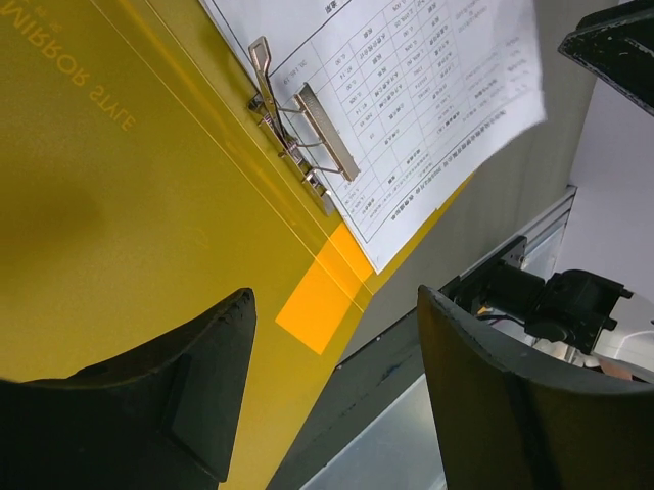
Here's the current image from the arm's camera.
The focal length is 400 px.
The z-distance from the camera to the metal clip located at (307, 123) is 23.7 cm.
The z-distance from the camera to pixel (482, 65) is 32.4 cm.
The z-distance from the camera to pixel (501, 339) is 9.5 cm.
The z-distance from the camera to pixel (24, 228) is 15.5 cm.
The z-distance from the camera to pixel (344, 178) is 25.3 cm.
